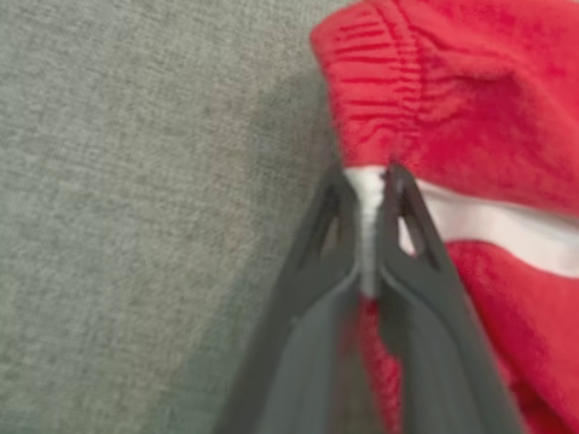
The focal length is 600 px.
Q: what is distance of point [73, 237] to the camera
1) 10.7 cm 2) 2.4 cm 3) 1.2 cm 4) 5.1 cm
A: 1
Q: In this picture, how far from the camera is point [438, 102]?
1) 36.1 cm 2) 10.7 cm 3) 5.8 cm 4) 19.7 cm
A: 2
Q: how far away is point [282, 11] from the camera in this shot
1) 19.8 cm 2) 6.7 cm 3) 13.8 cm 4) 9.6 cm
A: 3
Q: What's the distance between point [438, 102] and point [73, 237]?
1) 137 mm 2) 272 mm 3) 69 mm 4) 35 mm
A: 3
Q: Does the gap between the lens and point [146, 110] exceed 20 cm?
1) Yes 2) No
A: 2
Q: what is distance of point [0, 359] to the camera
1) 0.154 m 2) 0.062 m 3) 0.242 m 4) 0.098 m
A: 4
